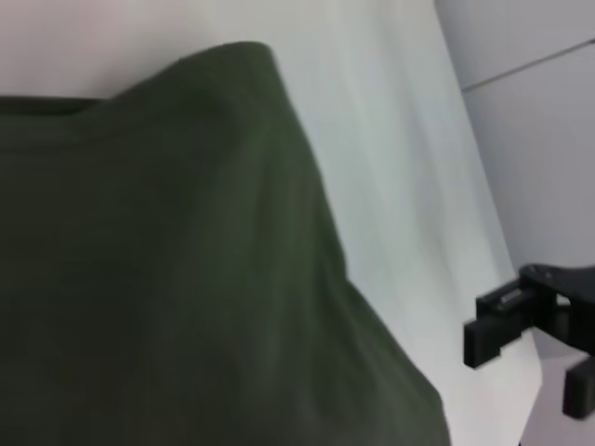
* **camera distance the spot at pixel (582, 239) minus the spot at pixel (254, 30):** 38 cm
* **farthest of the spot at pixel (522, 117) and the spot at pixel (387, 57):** The spot at pixel (522, 117)
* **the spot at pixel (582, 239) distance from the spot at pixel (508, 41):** 27 cm
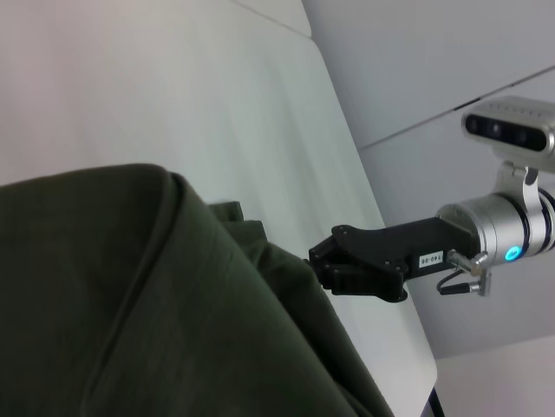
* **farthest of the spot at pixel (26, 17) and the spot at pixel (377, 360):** The spot at pixel (377, 360)
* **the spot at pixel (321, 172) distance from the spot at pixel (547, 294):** 41 cm
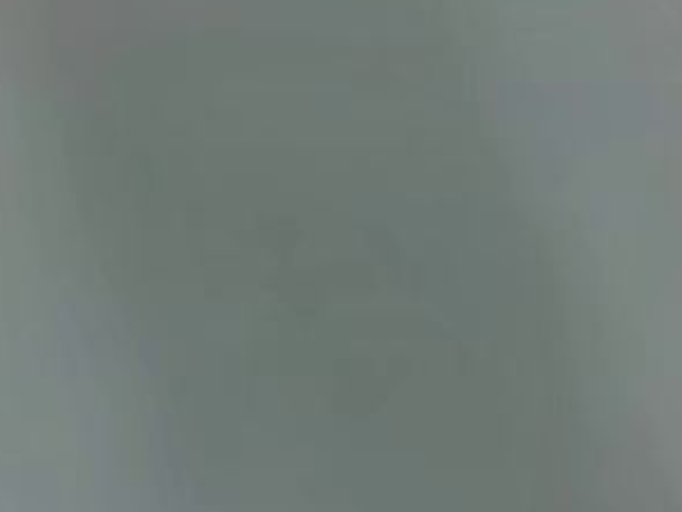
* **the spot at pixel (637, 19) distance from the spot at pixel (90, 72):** 15 cm
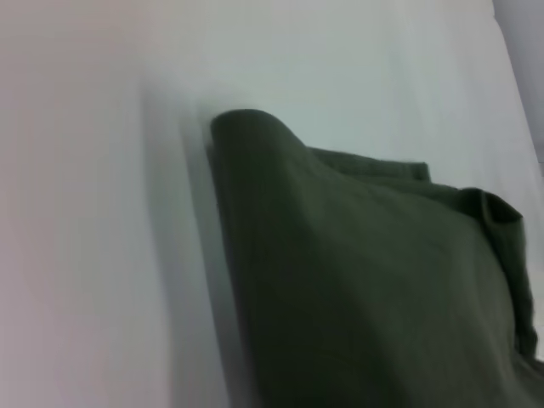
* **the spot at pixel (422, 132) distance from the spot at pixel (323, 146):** 16 cm
